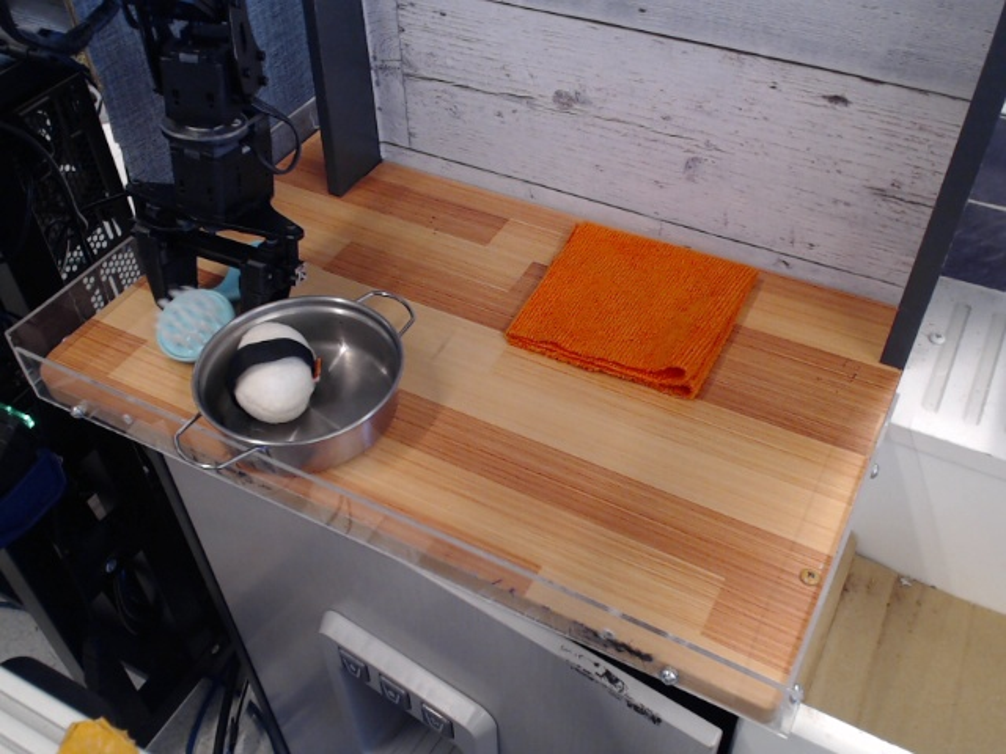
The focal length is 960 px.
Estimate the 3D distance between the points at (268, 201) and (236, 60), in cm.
8.1
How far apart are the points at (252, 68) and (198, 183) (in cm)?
6.1
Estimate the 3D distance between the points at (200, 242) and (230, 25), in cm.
11.7
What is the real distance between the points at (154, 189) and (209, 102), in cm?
7.5
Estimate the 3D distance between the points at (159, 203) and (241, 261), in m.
0.050
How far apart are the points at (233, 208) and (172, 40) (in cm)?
8.3
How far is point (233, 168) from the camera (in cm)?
46.8
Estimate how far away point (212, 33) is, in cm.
46.1
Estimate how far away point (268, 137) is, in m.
0.486
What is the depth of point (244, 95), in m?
0.448
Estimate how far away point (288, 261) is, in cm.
47.8
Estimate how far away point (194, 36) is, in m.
0.454
